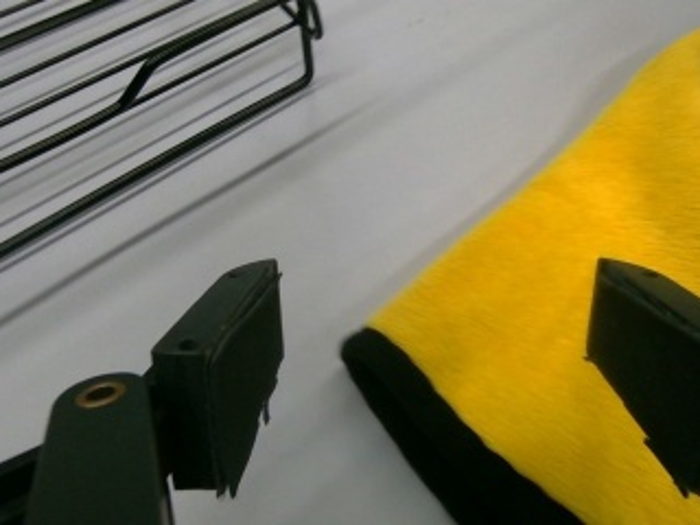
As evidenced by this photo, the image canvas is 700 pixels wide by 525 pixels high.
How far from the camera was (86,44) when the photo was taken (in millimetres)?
226

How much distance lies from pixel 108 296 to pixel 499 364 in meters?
0.133

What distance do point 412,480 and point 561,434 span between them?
45 mm

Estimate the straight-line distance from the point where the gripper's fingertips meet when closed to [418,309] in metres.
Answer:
0.040

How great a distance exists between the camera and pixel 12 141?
0.201 m

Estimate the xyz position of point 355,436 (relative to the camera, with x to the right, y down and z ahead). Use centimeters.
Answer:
(0.2, 5.3, 14.4)

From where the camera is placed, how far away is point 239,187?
0.613 feet

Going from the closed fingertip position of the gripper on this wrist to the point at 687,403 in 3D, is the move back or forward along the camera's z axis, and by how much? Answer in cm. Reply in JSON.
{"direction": "back", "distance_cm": 4.1}

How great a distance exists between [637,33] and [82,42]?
0.263 meters

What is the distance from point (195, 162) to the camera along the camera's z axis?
0.193m

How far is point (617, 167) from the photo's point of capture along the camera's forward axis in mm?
168

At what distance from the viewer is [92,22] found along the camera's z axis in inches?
9.17

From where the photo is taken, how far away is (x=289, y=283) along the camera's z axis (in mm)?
168

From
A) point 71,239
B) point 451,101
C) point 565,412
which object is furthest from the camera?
point 451,101

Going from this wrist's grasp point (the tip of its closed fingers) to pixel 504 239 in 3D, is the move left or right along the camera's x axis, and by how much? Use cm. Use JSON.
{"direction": "right", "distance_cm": 3.4}

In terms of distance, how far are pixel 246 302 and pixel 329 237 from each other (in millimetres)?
94

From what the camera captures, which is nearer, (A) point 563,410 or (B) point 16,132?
(A) point 563,410

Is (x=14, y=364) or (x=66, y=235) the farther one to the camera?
(x=66, y=235)

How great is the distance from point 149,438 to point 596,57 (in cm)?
23.8

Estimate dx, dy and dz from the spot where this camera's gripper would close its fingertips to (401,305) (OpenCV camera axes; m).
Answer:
(-0.002, 0.007, 0.041)

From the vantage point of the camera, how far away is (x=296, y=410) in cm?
14.8

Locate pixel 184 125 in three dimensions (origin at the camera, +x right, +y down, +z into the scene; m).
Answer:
(-0.068, -0.057, 0.202)

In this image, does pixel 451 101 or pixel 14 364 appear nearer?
pixel 14 364

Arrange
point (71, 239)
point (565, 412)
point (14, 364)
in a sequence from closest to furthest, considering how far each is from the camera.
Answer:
point (565, 412)
point (14, 364)
point (71, 239)

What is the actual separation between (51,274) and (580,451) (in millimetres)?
182

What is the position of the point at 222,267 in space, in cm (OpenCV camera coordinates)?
(-4.5, 0.2, 17.2)

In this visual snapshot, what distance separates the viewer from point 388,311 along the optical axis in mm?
152
